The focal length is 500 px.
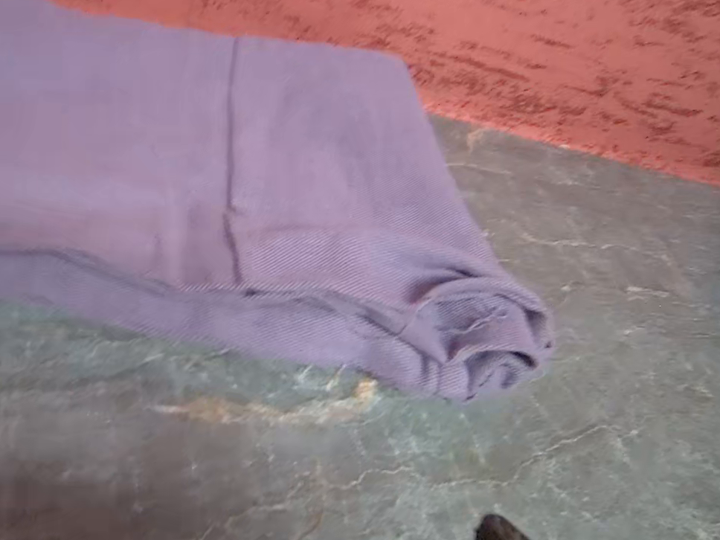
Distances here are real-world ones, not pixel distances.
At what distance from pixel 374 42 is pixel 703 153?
1.084ft

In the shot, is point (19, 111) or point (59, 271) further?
point (19, 111)

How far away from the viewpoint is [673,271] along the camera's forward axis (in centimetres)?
42.2

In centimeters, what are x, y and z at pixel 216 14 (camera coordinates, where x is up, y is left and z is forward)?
(20.5, 12.4, 40.9)

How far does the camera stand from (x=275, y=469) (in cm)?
19.8

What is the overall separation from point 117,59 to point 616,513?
1.129ft

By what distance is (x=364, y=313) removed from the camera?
0.22m

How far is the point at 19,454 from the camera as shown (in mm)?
157

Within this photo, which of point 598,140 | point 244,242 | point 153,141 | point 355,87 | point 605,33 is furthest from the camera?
point 598,140

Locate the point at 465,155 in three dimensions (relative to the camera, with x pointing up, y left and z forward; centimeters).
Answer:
(8.5, -7.5, 43.1)

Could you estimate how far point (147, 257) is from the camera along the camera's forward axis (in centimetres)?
19.4

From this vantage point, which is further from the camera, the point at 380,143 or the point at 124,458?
the point at 380,143

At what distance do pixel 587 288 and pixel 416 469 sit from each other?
19.4 centimetres

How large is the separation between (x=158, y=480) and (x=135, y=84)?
222 mm

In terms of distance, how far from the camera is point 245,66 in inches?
13.15

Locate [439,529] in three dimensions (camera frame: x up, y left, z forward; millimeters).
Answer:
(-95, -27, 213)

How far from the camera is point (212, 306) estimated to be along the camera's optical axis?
198 mm

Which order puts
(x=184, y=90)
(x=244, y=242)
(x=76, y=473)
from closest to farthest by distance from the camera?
1. (x=76, y=473)
2. (x=244, y=242)
3. (x=184, y=90)

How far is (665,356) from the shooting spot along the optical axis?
13.70 inches

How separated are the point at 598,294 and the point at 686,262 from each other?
0.356ft

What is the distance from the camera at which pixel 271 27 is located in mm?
423

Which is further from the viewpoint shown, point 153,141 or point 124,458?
point 153,141

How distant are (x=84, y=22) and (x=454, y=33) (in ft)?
0.98
